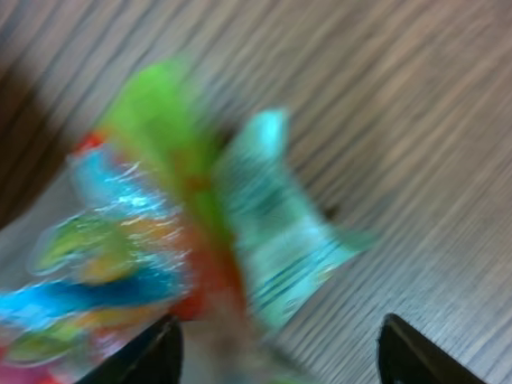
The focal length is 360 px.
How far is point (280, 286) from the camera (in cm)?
17.8
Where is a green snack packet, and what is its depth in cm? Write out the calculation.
Pixel: (290, 250)
Edge pixels: (227, 148), (320, 286)
Span in pixels = √((320 − 227)² + (286 − 148)²) = 166 px
Actual span ≈ 8.2 cm
Distance from the camera = focal length × actual span ÷ span in pixels = 360 × 8.2 ÷ 166 = 17.8 cm
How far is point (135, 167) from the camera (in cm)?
16.3
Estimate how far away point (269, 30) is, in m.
0.165
